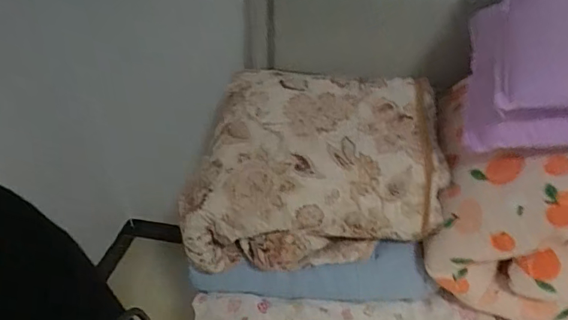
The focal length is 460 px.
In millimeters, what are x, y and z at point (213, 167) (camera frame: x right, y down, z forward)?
(-124, 13, 812)

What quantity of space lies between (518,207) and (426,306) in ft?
0.86

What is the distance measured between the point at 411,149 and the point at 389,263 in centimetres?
20.3

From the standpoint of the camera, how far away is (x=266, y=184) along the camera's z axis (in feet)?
2.46

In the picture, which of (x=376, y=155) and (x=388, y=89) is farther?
(x=388, y=89)

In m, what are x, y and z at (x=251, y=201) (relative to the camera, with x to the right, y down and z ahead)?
(-0.051, 0.066, 0.733)

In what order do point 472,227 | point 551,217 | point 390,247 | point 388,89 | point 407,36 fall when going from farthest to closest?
point 407,36, point 388,89, point 390,247, point 472,227, point 551,217

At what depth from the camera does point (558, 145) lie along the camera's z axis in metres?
0.65

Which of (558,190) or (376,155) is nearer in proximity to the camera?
(558,190)

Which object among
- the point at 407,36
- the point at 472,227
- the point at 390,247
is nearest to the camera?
the point at 472,227

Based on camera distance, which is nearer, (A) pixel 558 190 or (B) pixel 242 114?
(A) pixel 558 190

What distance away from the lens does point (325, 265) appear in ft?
2.72

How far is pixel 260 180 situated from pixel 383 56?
19.22 inches

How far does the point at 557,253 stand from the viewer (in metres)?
0.69

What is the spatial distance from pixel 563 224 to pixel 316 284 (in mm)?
411

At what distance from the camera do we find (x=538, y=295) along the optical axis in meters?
0.74

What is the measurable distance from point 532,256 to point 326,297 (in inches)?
13.91

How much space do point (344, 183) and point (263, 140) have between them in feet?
0.56

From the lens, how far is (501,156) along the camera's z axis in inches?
28.03

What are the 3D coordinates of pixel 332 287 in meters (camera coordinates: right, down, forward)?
(0.088, 0.234, 0.851)

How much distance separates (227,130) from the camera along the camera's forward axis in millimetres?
874

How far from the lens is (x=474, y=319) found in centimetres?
80.6

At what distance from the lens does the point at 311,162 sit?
751 millimetres
